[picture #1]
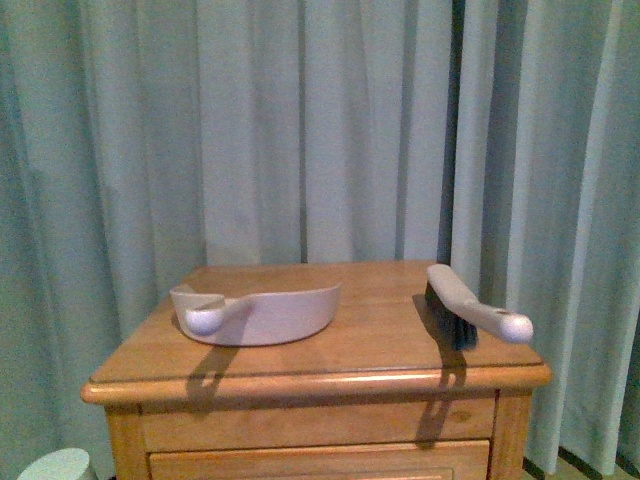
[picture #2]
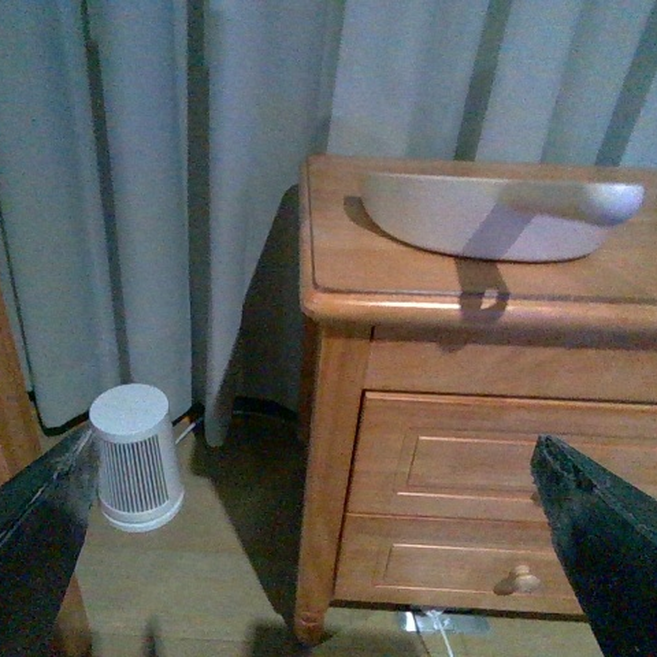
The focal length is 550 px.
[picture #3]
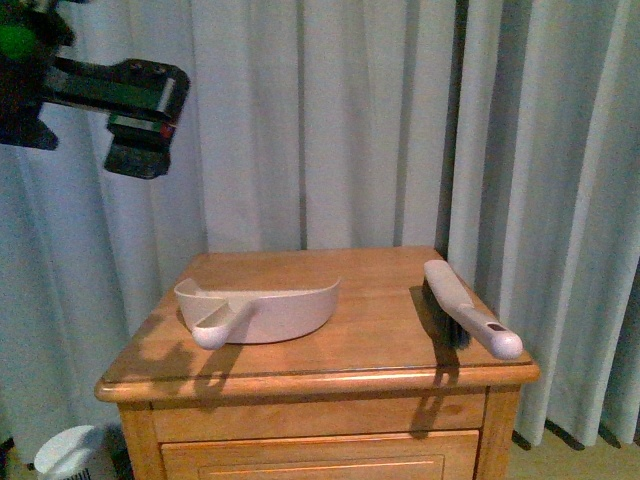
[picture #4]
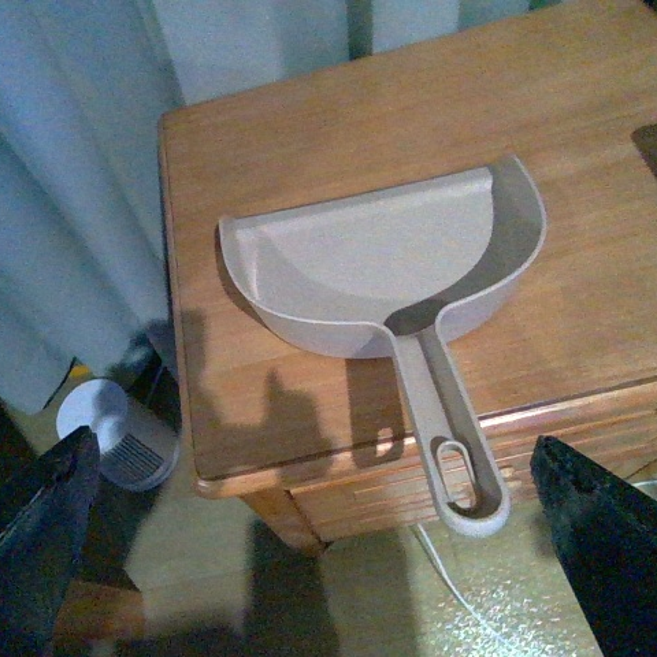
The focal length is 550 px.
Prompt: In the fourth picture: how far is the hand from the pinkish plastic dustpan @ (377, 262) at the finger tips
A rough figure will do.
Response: 33 cm

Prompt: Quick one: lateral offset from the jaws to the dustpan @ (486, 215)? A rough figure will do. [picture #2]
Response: 15 cm right

